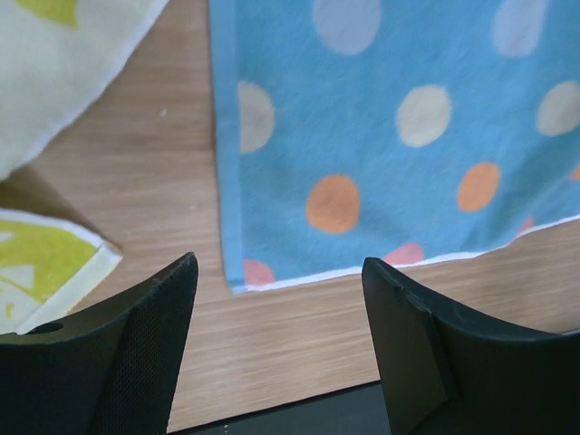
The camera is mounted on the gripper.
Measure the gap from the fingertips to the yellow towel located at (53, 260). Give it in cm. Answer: 15.8 centimetres.
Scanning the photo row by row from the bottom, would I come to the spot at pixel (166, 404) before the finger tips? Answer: Yes.
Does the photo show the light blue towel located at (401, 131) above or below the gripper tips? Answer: Above.
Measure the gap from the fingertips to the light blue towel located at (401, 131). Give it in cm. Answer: 16.3 centimetres.
